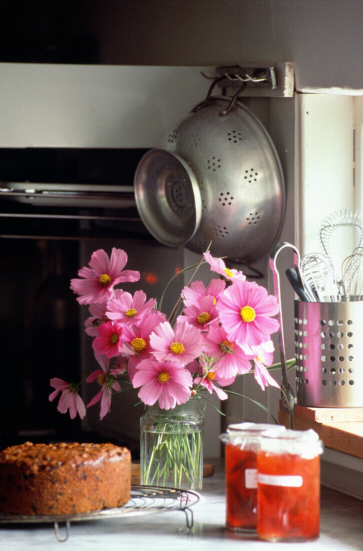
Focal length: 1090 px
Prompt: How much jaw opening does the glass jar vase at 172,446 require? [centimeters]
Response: Approximately 8 centimeters.

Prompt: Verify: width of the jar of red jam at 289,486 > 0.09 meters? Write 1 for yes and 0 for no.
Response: 0

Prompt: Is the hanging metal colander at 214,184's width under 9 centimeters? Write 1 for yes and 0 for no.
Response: 0

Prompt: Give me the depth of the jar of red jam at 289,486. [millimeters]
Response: I'd say 1201 millimeters.

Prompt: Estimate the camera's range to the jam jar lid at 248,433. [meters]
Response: About 1.25 meters.

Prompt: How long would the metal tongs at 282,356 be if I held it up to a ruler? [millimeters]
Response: About 253 millimeters.

